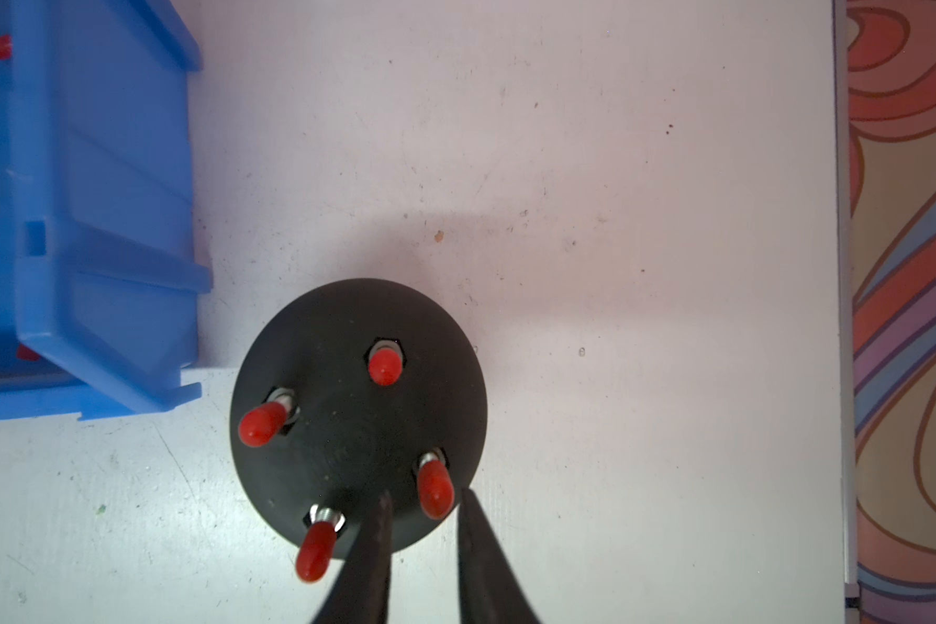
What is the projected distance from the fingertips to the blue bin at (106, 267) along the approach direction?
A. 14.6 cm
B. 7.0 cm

B

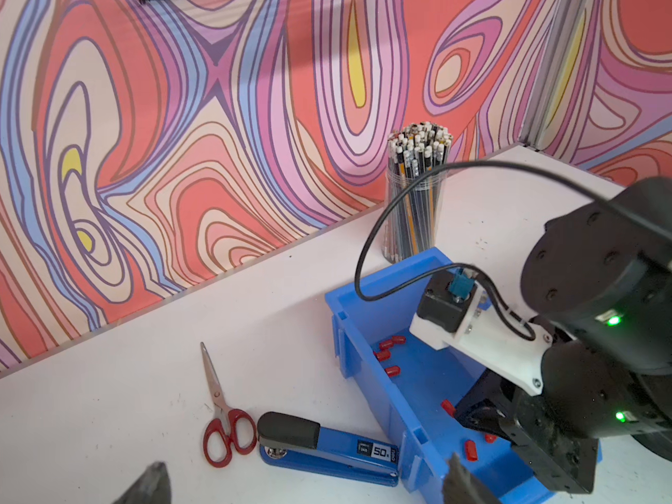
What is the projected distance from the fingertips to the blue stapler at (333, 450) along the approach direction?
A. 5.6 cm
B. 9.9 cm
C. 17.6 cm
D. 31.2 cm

C

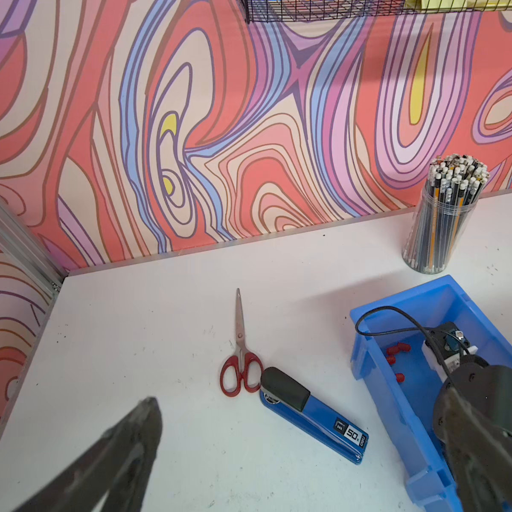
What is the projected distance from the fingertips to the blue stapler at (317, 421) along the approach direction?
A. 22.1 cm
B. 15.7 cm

B

